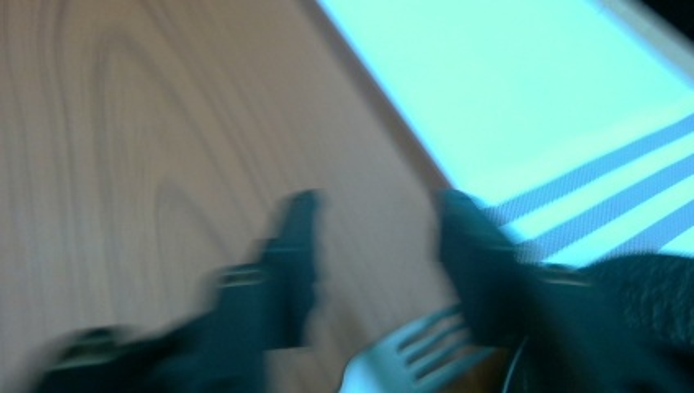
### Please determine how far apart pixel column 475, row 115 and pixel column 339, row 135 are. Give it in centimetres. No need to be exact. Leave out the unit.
9

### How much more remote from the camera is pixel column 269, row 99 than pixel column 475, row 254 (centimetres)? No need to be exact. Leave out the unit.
11

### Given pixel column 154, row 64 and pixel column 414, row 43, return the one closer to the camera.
pixel column 154, row 64

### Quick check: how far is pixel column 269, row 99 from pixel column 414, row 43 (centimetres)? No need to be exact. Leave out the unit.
11

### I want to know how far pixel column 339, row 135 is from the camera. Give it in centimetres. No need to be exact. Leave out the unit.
19

